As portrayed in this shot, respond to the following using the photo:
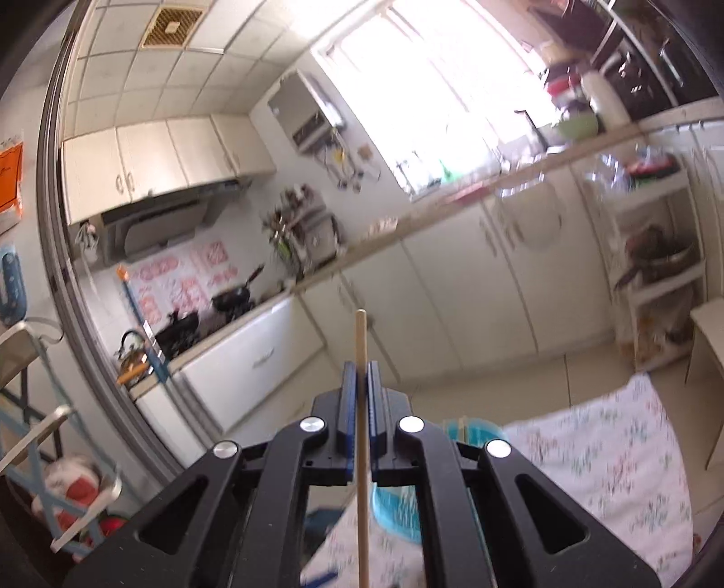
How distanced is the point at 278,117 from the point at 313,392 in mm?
1763

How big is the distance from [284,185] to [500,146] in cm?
150.5

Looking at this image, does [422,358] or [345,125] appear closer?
[422,358]

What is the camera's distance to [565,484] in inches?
8.47

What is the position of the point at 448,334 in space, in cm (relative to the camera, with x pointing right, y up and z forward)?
(38.4, -14.4, 119.3)

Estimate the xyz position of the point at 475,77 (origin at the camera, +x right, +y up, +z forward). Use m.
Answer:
(0.644, 1.279, 1.091)

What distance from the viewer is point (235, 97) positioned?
147.4 cm

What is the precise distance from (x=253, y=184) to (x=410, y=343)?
163.9cm

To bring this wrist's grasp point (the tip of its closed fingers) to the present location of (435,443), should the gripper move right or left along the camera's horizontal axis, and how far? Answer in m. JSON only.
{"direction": "right", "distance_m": 0.019}

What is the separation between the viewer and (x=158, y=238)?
1358mm

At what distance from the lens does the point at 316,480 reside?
0.065m

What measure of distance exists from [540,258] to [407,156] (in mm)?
1036

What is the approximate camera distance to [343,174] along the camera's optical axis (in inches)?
65.57

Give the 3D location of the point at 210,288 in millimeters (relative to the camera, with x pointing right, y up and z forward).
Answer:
(-1024, 96, 1678)

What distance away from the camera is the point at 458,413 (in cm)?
106.8

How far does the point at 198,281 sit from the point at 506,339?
181.3 centimetres

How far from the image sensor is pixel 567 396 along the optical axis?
0.772 m

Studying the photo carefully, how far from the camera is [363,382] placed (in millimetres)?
119

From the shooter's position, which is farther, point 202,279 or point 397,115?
point 202,279

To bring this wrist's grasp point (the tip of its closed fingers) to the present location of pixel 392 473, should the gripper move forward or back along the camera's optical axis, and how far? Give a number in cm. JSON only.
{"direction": "back", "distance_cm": 6.4}

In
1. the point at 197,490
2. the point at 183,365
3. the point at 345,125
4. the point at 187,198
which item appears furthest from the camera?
the point at 345,125

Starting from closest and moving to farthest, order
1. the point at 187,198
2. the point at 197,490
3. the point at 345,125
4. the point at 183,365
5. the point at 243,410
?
the point at 197,490
the point at 183,365
the point at 243,410
the point at 187,198
the point at 345,125

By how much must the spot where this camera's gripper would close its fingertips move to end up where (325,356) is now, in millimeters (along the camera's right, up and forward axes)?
(-217, -281, 1475)

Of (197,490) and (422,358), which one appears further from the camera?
(422,358)

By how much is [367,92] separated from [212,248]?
4.926ft

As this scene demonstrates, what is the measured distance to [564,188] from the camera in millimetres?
706

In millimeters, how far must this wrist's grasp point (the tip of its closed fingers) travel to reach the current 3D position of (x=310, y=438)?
59
